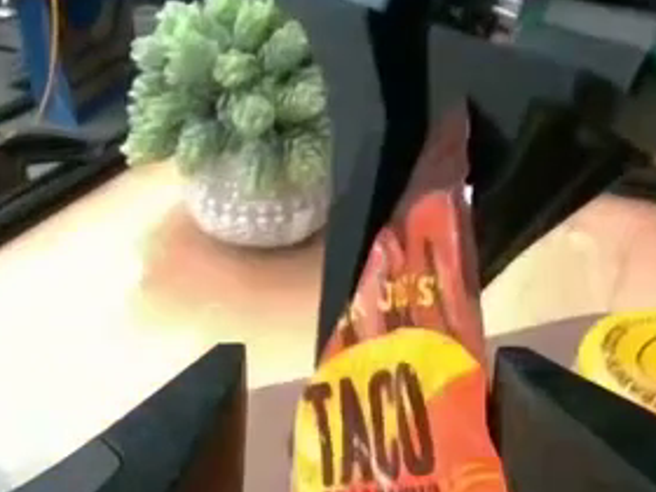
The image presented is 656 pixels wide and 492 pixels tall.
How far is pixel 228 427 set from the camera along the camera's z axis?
0.088 m

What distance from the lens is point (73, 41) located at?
8.387 ft

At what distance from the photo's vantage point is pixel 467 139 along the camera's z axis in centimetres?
13.0

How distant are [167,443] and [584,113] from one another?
3.35 inches

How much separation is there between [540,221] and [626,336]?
0.073 metres

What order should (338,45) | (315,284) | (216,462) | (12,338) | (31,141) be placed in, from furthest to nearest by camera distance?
(31,141) → (315,284) → (12,338) → (338,45) → (216,462)

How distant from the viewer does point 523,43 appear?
0.121m

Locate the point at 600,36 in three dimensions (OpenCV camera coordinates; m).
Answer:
(0.041, -0.031, 0.117)

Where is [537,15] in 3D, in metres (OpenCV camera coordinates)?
(0.033, -0.037, 0.124)

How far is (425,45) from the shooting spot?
0.468 feet

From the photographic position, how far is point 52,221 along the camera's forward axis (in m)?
0.479

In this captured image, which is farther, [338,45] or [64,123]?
[64,123]

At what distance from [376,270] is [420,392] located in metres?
0.028

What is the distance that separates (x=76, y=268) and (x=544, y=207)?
0.342 m

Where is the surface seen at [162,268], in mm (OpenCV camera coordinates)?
(-96, 13, 432)

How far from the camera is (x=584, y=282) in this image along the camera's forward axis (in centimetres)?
42.4

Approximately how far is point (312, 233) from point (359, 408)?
33.7 cm

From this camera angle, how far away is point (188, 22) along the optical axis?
392 millimetres

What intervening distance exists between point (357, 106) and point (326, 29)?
1.6cm

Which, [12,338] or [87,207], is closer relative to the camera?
[12,338]

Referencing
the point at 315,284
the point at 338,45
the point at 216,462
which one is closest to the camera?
the point at 216,462

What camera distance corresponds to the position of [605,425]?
8.0cm

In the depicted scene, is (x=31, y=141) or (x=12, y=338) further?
(x=31, y=141)
